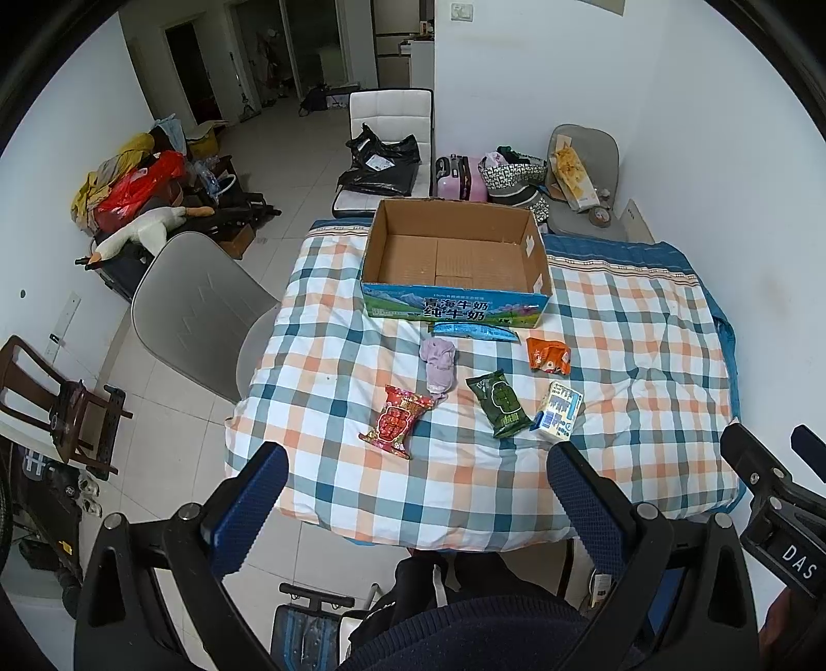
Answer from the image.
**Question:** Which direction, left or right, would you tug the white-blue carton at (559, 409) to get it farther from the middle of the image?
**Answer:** right

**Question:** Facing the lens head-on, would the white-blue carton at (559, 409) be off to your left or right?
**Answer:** left

